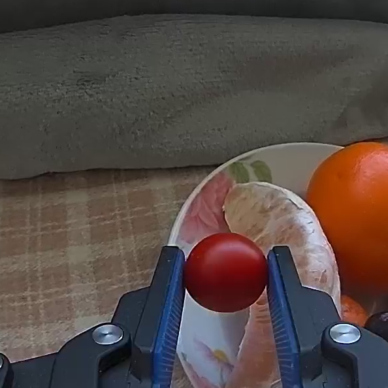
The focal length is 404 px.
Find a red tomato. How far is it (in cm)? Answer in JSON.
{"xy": [225, 272], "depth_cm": 11.1}
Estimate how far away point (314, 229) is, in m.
0.154
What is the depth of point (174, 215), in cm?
21.6
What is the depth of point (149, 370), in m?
0.073
